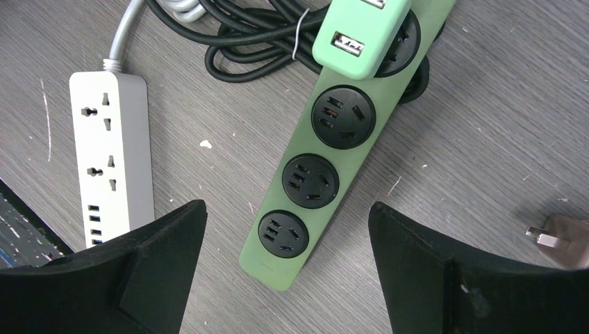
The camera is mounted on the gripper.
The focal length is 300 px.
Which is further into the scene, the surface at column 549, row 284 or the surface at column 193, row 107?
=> The surface at column 193, row 107
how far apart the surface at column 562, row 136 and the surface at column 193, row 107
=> ~26.0 centimetres
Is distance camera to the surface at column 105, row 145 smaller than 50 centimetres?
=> Yes
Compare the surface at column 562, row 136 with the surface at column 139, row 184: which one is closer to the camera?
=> The surface at column 562, row 136
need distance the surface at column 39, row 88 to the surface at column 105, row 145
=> ~12.1 centimetres
